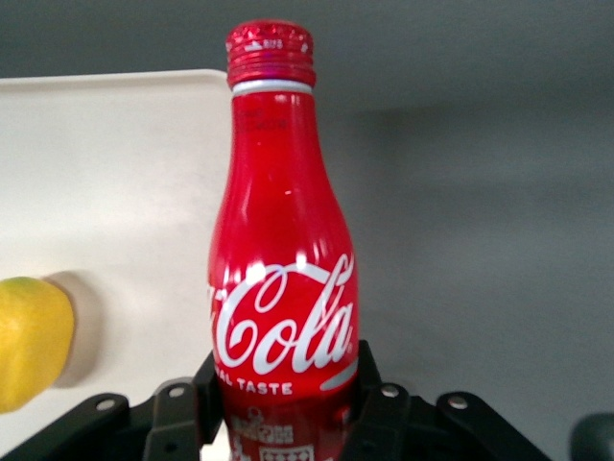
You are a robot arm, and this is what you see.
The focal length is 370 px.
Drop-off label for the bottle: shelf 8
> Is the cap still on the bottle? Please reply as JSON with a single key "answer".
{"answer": "yes"}
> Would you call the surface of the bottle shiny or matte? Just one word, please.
Shiny
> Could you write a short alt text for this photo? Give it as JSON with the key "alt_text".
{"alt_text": "A red Coca-Cola bottle by a black gripper, with a yellow fruit on a pale tray to the left"}
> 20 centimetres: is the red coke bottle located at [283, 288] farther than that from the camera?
No.
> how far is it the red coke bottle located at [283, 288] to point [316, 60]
Approximately 17.6 centimetres.
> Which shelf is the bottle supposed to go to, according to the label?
Shelf 8
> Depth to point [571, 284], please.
I'd estimate 25.0 centimetres.
